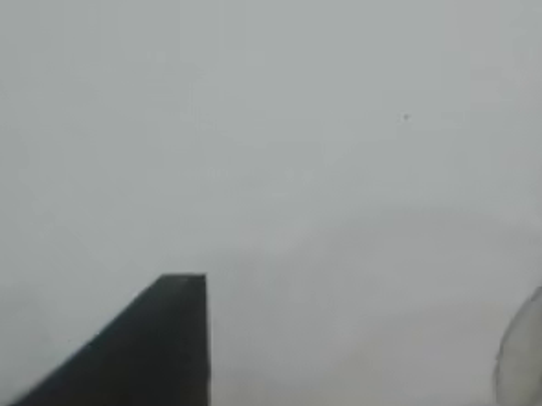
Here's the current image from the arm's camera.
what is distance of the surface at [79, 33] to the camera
The depth is 326 mm.

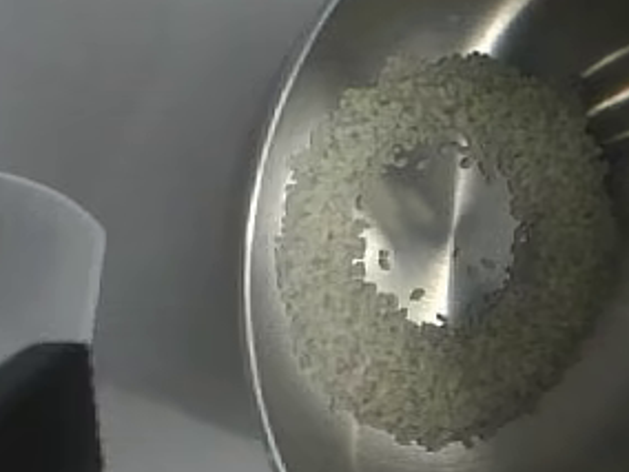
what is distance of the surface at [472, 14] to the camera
The depth is 363 mm.

